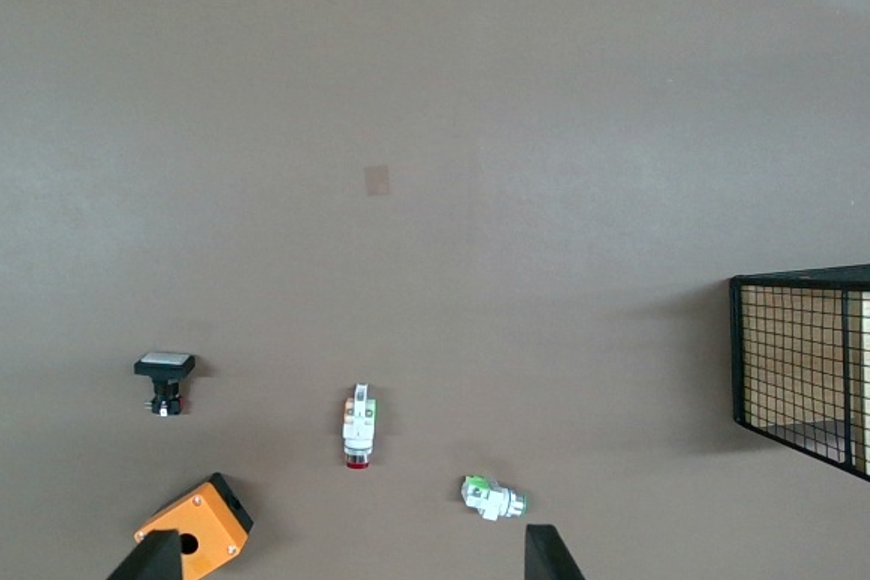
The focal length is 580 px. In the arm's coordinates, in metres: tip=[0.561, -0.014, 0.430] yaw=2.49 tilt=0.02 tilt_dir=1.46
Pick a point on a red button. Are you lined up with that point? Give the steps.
Red button: pixel (358, 431)
Where the gripper would land: (380, 336)
Offset right in the picture ≈ -0.023 m
Offset up in the picture ≈ -0.090 m
Picture right, in the arm's axes = (cos(yaw), sin(yaw)) = (cos(2.49), sin(2.49)) = (-0.795, 0.606)
Picture up, in the arm's axes = (-sin(yaw), cos(yaw)) = (-0.606, -0.795)
Move = offset right × picture right + offset up × picture up = -0.023 × (-0.795, 0.606) + (-0.090) × (-0.606, -0.795) = (0.073, 0.058) m
New position = tip + move = (0.561, -0.014) + (0.073, 0.058) = (0.634, 0.044) m
Length of the move = √(0.073² + 0.058²) = 0.093 m
Lined up (within 0.02 m)? 0.093 ≥ 0.02, so no
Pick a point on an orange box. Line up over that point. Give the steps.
Orange box: pixel (193, 532)
Where the gripper would land: (380, 336)
Offset right in the picture ≈ -0.181 m
Offset up in the picture ≈ -0.175 m
Picture right, in the arm's axes = (cos(yaw), sin(yaw)) = (cos(2.49), sin(2.49)) = (-0.795, 0.606)
Picture up, in the arm's axes = (-sin(yaw), cos(yaw)) = (-0.606, -0.795)
Move = offset right × picture right + offset up × picture up = -0.181 × (-0.795, 0.606) + (-0.175) × (-0.606, -0.795) = (0.250, 0.029) m
New position = tip + move = (0.561, -0.014) + (0.250, 0.029) = (0.811, 0.015) m
Length of the move = √(0.250² + 0.029²) = 0.252 m
Lined up already (within 0.02 m)? 0.252 ≥ 0.02, so no
